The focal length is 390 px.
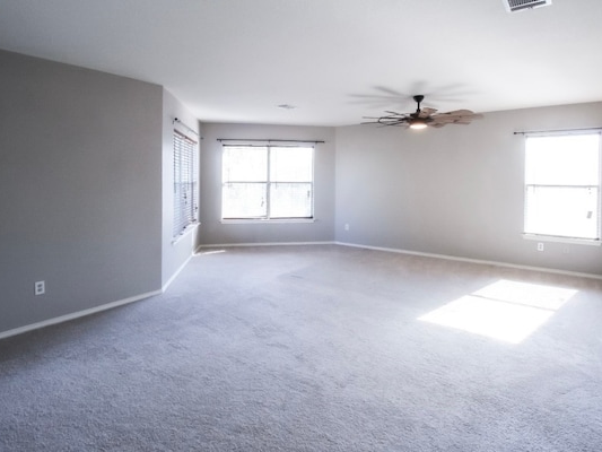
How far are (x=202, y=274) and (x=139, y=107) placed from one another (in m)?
2.34

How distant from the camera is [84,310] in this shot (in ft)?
12.7

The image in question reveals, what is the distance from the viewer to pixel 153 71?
3975 mm

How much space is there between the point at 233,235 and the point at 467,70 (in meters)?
5.31

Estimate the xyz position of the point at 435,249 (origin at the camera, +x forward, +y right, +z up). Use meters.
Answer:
(6.78, 2.38, -0.41)

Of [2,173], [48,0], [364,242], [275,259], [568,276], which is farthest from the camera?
[364,242]

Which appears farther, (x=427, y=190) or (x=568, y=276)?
(x=427, y=190)

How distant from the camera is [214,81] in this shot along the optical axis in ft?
14.5

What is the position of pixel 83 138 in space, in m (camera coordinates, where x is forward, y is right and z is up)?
(3.80, -2.08, 0.84)

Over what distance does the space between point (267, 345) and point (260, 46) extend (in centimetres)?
245

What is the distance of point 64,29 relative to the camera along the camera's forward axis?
115 inches

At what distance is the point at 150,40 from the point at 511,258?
5.64 meters

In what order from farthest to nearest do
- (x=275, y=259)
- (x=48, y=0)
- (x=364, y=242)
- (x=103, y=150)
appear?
(x=364, y=242)
(x=275, y=259)
(x=103, y=150)
(x=48, y=0)

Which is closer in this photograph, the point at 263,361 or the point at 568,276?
the point at 263,361

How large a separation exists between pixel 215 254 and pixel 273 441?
5251 mm

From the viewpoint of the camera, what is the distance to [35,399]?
232cm

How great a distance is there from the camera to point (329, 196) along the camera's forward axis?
8.04 metres

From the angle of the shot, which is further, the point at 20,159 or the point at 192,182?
the point at 192,182

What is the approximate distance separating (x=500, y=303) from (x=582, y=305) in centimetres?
83

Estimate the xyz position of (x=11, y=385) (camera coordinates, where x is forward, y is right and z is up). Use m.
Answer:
(2.48, -1.79, -0.99)

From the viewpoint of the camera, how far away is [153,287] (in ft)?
14.9

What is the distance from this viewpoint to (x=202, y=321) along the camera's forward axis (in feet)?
11.9

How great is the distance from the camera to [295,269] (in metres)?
5.80
